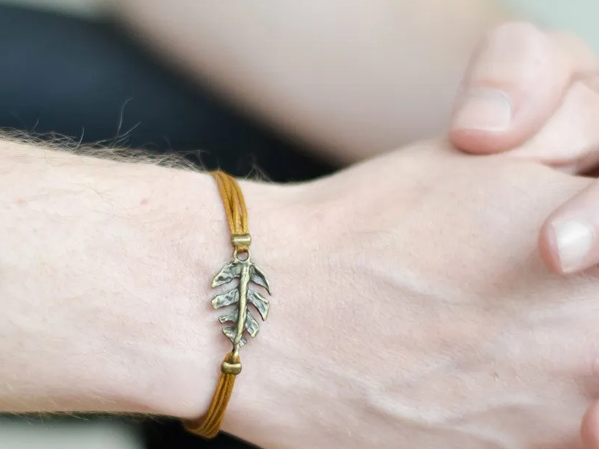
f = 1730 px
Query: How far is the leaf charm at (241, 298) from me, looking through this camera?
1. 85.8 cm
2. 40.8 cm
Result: 2. 40.8 cm
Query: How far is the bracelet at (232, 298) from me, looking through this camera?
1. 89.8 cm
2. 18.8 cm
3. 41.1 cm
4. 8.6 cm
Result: 3. 41.1 cm
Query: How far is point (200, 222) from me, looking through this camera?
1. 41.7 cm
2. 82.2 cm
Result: 1. 41.7 cm
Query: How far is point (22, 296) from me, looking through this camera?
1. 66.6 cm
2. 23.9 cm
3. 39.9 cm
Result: 3. 39.9 cm
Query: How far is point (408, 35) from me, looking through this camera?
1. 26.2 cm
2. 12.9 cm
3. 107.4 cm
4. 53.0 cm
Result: 4. 53.0 cm
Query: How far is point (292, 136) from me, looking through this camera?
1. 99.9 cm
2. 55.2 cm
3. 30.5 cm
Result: 2. 55.2 cm
